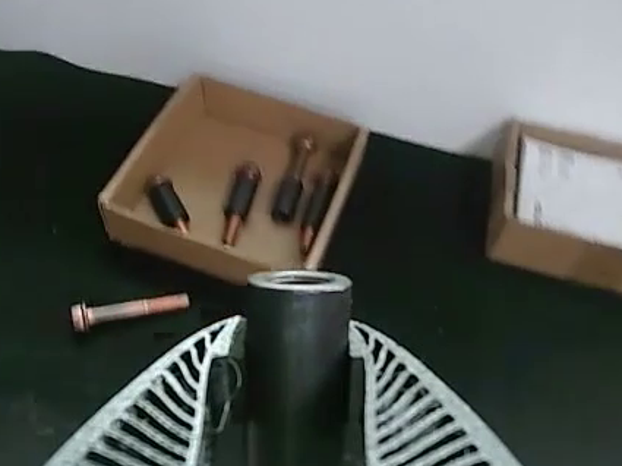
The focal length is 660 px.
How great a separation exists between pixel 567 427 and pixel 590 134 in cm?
24.6

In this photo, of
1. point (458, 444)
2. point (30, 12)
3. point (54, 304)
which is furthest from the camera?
point (30, 12)

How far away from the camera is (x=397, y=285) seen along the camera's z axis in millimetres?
498

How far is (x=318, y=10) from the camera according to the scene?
52.9cm

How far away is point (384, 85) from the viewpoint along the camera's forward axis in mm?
569

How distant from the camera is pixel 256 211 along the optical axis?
1.716ft

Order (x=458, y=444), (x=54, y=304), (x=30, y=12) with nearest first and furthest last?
(x=458, y=444) → (x=54, y=304) → (x=30, y=12)

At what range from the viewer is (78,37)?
1.970 ft

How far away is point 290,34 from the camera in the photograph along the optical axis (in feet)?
1.804

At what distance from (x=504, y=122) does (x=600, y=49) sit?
9.7cm

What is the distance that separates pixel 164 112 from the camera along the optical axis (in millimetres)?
539

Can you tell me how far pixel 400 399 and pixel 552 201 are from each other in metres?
0.430

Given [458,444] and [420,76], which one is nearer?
[458,444]

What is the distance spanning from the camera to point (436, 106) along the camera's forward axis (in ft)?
1.876

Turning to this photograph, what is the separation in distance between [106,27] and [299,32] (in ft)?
0.573

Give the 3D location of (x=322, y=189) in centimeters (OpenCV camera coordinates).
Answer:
(0.9, -3.5, 53.2)

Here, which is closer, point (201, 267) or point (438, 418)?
point (438, 418)

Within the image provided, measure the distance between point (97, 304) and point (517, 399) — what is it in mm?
295

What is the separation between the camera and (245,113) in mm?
582

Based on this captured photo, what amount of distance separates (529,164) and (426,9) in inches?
5.70

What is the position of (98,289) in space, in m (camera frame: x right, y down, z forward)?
(-0.150, 0.040, 0.471)

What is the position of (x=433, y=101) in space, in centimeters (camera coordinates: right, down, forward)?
(10.6, -11.3, 56.9)
